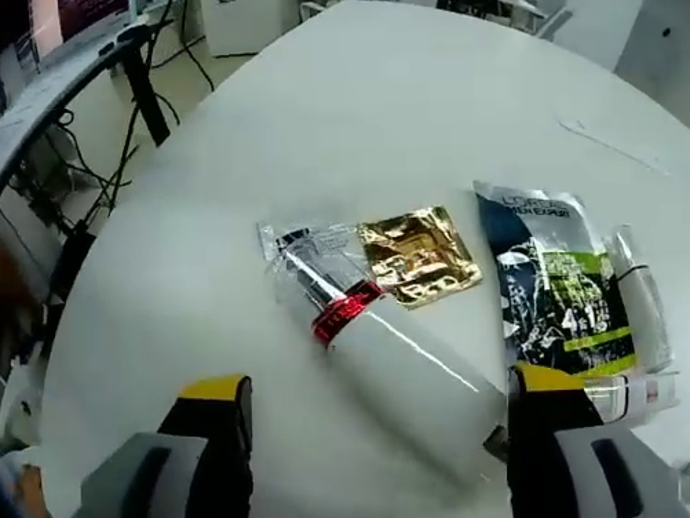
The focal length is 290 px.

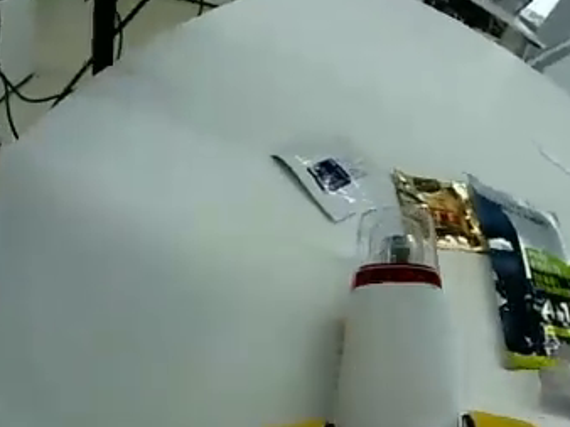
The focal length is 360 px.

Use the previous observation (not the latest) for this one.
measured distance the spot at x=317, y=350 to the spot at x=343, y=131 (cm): 18.8
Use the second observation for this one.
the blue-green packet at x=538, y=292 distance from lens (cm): 19.7
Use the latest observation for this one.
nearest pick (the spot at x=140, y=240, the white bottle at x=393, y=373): white bottle at x=393, y=373
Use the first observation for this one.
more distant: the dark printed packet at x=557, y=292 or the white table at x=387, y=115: white table
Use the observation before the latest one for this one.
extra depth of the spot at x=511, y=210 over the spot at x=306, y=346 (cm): 3.2
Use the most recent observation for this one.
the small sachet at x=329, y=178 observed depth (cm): 22.5
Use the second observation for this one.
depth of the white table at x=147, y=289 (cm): 15.4
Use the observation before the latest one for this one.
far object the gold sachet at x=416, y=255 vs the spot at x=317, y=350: gold sachet at x=416, y=255
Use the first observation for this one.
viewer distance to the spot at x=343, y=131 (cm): 24.5
